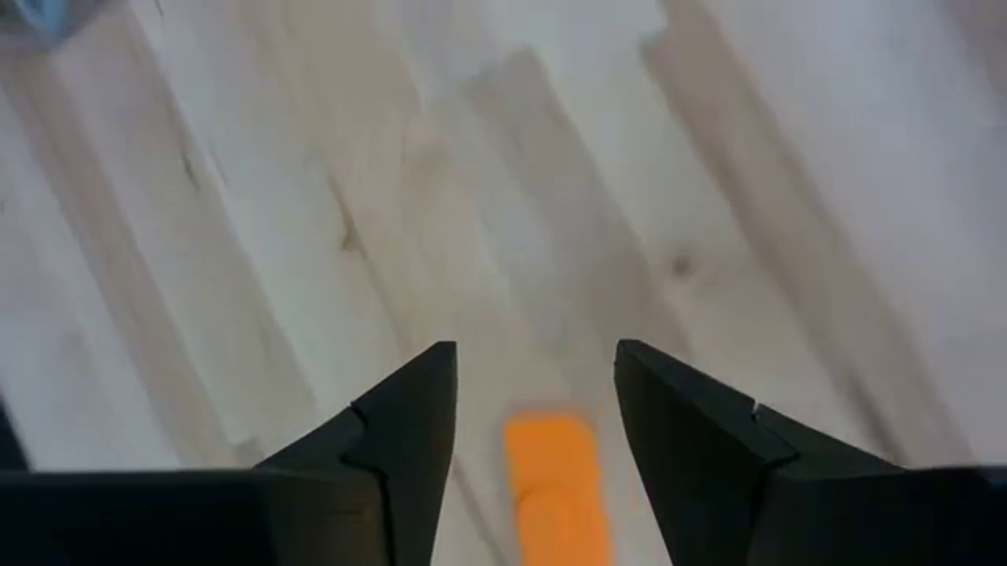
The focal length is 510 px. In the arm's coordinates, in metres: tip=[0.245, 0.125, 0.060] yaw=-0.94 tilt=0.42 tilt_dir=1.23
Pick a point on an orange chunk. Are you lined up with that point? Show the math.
Orange chunk: pixel (554, 481)
Going straight down, the gripper lands at: (580, 331)
Error right in the picture ≈ -0.008 m
Error up in the picture ≈ -0.052 m
Picture right, in the arm's axes = (cos(yaw), sin(yaw)) = (cos(-0.94), sin(-0.94)) = (0.590, -0.808)
Picture up, in the arm's axes = (-sin(yaw), cos(yaw)) = (0.808, 0.590)
Move = error right × picture right + error up × picture up = -0.008 × (0.590, -0.808) + (-0.052) × (0.808, 0.590) = (-0.047, -0.024) m
Target = tip + move = (0.245, 0.125) + (-0.047, -0.024) = (0.198, 0.101) m
Distance to move = √((-0.047)² + (-0.024)²) = 0.053 m
Lined up (within 0.02 m)? 0.053 ≥ 0.02, so no
